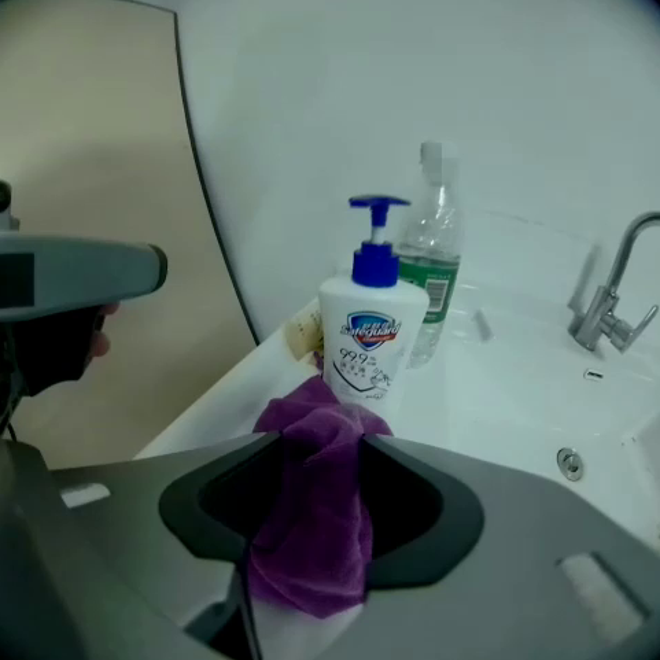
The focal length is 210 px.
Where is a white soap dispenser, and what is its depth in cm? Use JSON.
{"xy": [372, 312], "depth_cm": 13.2}
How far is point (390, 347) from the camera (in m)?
0.145
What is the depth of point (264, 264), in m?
0.490
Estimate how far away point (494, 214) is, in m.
0.254
